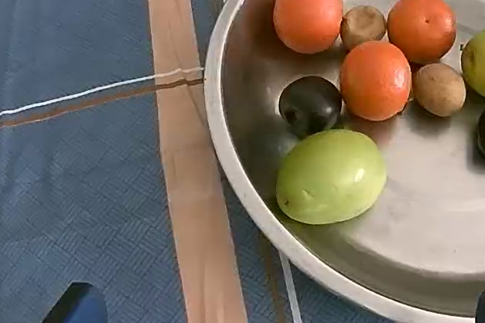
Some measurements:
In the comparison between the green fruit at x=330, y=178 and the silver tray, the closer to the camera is the green fruit.
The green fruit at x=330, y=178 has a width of 4.4 centimeters.
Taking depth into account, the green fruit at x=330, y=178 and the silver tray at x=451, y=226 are 6.8 centimeters apart.
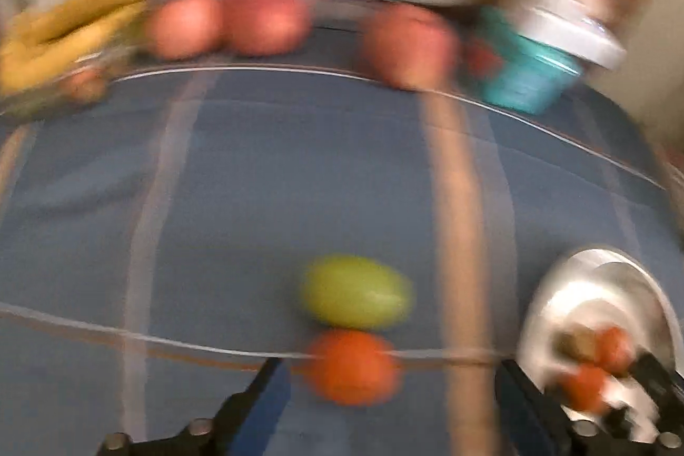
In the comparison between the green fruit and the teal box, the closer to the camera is the green fruit.
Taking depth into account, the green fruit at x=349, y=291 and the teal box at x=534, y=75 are 26.2 centimeters apart.
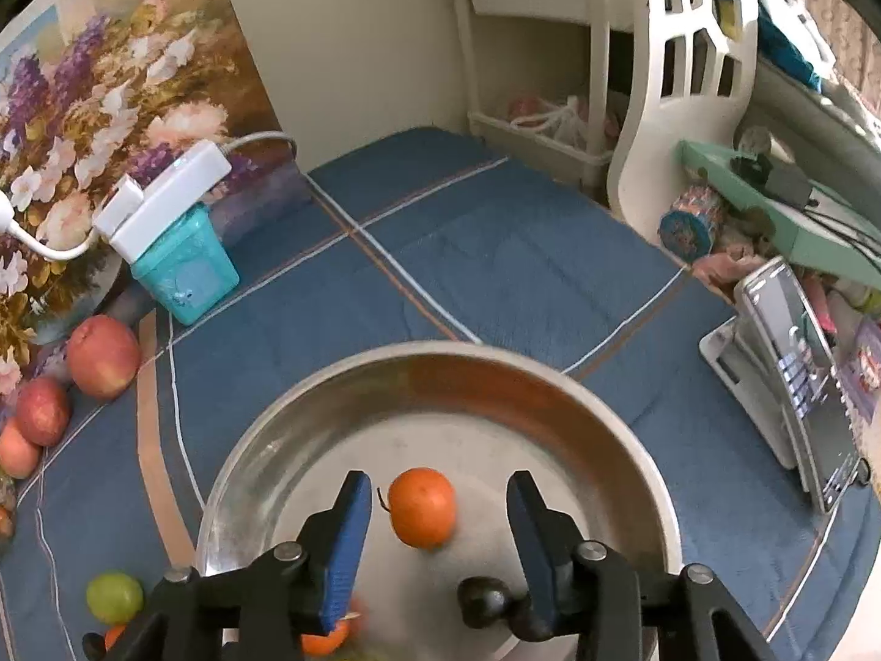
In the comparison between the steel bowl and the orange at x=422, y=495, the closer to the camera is the orange.
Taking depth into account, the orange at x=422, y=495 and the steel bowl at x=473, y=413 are 5.8 centimeters apart.
